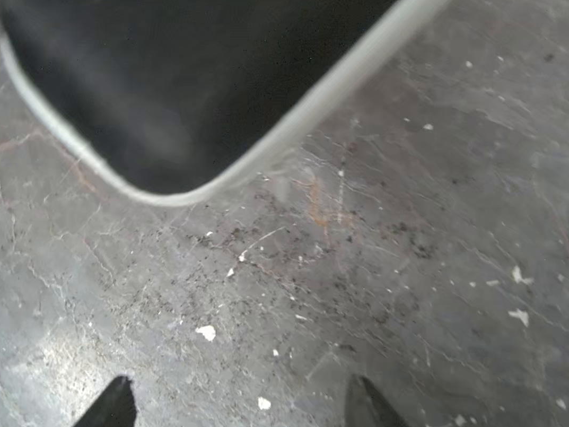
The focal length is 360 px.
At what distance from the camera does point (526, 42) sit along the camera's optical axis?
314 millimetres

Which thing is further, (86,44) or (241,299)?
(241,299)

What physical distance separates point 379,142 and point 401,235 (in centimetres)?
6.9

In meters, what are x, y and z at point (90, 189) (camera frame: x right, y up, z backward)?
(-0.149, 0.017, -0.257)

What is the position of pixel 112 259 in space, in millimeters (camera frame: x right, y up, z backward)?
(-122, -30, -242)

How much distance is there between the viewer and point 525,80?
30.2 centimetres

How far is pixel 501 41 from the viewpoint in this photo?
31.3 centimetres

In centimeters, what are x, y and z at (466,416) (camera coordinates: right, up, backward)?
(10.3, -10.9, -22.8)

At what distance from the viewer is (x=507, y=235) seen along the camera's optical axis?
0.262 meters

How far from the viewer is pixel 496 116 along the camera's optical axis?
11.45 inches

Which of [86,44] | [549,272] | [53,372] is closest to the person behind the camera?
[86,44]

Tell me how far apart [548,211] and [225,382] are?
0.244 metres

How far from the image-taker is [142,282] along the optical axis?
0.783 ft

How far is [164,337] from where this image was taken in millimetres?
229

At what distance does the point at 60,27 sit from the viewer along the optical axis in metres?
0.071

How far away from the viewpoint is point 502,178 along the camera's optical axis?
0.903 ft

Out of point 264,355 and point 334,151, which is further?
point 334,151

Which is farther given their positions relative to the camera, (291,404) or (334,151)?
(334,151)

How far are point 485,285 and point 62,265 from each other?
287mm

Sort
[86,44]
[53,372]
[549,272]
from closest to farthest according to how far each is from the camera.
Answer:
[86,44], [53,372], [549,272]

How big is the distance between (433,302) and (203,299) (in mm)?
150

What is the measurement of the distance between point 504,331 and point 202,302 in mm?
191

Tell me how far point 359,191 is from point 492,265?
96mm
